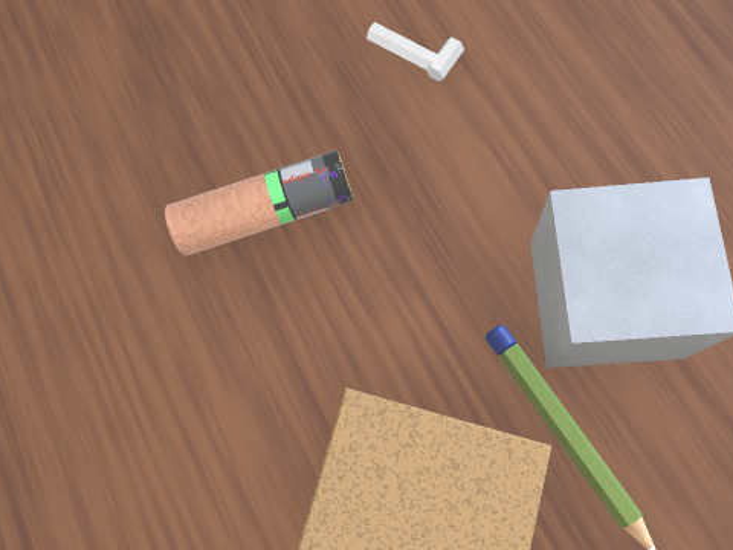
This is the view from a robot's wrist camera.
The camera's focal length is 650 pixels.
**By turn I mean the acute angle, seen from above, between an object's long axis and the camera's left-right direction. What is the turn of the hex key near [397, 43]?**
34°.

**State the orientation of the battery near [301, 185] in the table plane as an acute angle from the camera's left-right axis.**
17°.

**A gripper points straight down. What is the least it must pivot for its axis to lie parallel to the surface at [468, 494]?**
90°.

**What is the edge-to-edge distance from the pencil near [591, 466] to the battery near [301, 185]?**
7.3 cm.

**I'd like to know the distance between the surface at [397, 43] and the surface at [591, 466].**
18.3 cm.

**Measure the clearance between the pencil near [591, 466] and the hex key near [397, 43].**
10.7 cm.

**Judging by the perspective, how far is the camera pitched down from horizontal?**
72°.

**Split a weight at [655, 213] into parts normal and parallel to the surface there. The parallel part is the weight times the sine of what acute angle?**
0°.

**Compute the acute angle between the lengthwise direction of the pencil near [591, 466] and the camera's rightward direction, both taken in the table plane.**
58°.

